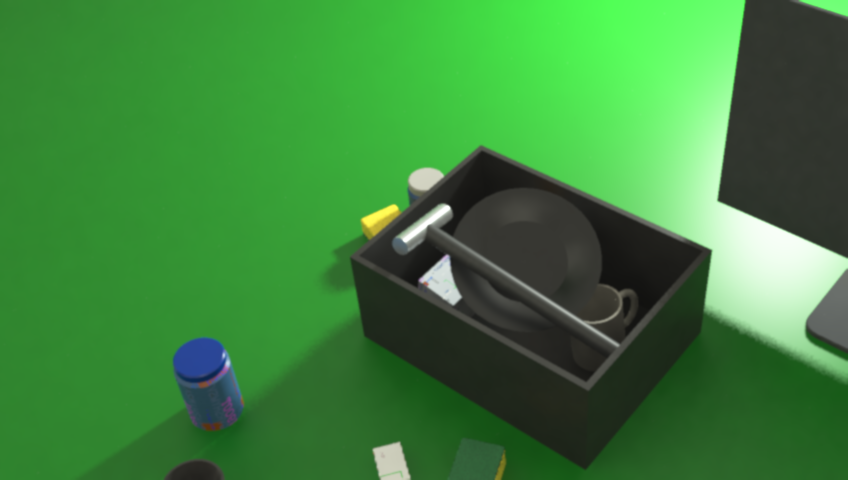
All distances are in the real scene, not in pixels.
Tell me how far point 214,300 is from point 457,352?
1.482 feet

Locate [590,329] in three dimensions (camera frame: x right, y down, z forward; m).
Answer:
(0.221, 0.119, 1.458)

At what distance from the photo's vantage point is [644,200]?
1829mm

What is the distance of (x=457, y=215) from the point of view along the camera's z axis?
1.715m

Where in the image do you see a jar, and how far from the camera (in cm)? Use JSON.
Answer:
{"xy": [207, 384], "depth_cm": 148.6}

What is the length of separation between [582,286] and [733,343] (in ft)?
0.821

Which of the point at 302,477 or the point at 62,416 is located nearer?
the point at 302,477

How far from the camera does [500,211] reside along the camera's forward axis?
157.9 cm

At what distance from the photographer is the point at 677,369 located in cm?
157.0

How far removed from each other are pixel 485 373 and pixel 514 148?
0.585 metres

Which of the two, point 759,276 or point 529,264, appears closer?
point 529,264

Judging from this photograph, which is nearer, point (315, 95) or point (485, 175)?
point (485, 175)

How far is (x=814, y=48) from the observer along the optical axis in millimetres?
1404

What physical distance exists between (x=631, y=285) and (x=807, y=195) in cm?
28.1

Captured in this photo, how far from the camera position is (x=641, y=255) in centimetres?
158.9

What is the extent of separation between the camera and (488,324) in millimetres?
1656

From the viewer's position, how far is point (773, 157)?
5.096 feet

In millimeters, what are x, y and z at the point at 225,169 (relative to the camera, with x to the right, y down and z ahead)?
(-357, -127, 1978)
